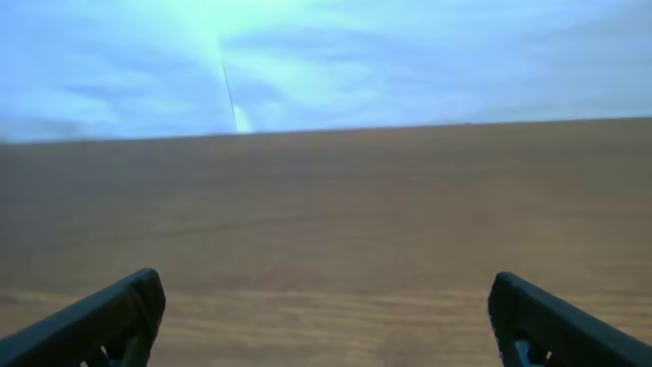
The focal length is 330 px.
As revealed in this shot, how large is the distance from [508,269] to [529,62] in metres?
0.404

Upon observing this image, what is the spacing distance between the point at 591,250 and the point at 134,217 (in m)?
0.541

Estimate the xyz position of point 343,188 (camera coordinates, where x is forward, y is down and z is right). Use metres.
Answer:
(0.474, 0.001, 0.028)

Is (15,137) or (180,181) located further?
(15,137)

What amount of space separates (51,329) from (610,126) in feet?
2.488

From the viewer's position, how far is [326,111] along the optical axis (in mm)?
630

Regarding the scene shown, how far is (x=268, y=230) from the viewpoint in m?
0.405

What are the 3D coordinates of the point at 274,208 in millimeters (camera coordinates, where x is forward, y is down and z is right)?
(443, 28, -66)

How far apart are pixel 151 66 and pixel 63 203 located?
279 millimetres

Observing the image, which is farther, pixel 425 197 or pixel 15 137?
pixel 15 137

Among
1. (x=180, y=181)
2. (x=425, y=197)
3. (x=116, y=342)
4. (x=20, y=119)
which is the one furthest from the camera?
(x=20, y=119)

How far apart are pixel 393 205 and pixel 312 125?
0.285m

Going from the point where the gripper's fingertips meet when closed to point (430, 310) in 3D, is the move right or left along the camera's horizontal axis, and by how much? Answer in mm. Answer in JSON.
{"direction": "right", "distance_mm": 94}

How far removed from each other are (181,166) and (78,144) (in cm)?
29.4

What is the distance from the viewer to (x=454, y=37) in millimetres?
543

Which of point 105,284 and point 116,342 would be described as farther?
point 105,284

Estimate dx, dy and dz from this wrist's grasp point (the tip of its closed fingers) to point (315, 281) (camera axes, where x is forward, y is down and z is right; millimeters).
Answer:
(233, 64, -9)

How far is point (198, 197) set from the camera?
1.578ft

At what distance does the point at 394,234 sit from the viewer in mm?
383

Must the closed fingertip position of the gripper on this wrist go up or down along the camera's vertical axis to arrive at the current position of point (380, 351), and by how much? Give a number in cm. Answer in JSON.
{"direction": "down", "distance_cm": 10.1}

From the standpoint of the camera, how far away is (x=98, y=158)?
0.618 m

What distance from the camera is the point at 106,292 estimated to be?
0.265 ft

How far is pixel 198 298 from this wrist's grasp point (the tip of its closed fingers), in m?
0.269

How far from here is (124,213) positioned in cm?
45.9

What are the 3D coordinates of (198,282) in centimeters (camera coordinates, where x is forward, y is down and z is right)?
(34.3, 9.9, -13.0)

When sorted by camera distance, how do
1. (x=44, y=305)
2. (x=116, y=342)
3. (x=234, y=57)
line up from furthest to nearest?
(x=234, y=57), (x=44, y=305), (x=116, y=342)

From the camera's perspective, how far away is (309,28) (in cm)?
55.2
